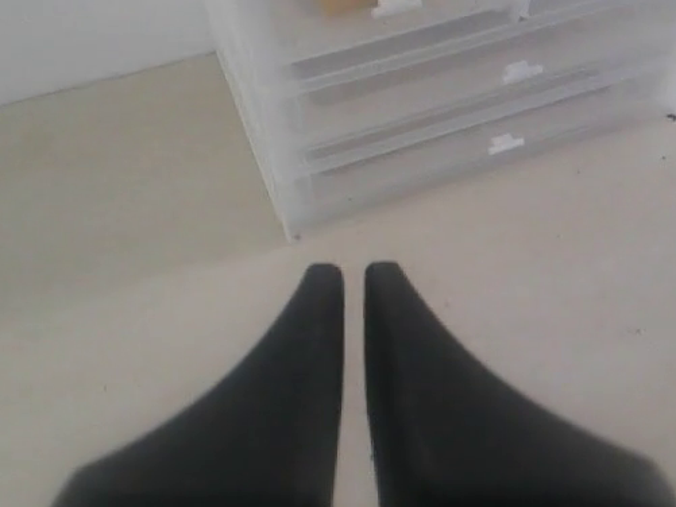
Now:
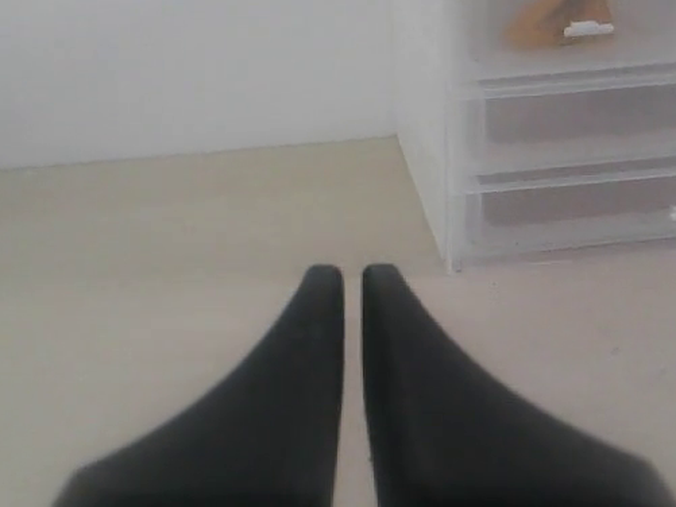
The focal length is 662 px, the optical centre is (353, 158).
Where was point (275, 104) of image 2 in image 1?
[66, 44]
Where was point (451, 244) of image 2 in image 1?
[285, 216]
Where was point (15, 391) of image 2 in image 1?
out of view
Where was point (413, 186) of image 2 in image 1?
[241, 129]
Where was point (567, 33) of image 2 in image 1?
[375, 14]
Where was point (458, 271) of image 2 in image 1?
[296, 238]
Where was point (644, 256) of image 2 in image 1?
[469, 186]
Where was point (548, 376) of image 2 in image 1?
hidden
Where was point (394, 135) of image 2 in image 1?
[214, 55]
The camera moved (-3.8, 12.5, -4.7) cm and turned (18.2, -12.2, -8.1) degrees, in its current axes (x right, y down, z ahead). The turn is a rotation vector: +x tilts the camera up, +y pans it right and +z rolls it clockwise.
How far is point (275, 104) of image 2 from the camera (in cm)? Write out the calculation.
Same point in image 1: (66, 44)
Lens distortion: small
With the camera's turn undone = (66, 44) rotated by (-18.2, 12.2, 8.1) degrees = (227, 230)
Shift in y = 230 - 104 = 126 px
Pixels from centre = 230 - 158 = 72 px
Depth = (focal length * move down - pixels from centre * move ahead) / shift = (662 * 12.5 - 72 * (-4.7)) / 126 = (8275 - (-338.4)) / 126 = 8613.4 / 126 = 68.4 cm
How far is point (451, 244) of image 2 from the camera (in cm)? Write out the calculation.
Same point in image 1: (285, 216)
Lens distortion: small
With the camera's turn undone = (285, 216) rotated by (-18.2, 12.2, 8.1) degrees = (403, 441)
Shift in y = 441 - 244 = 197 px
Pixels from centre = 441 - 158 = 283 px
Depth = (focal length * move down - pixels from centre * move ahead) / shift = (662 * 12.5 - 283 * (-4.7)) / 197 = (8275 - (-1330.1)) / 197 = 9605.1 / 197 = 48.8 cm
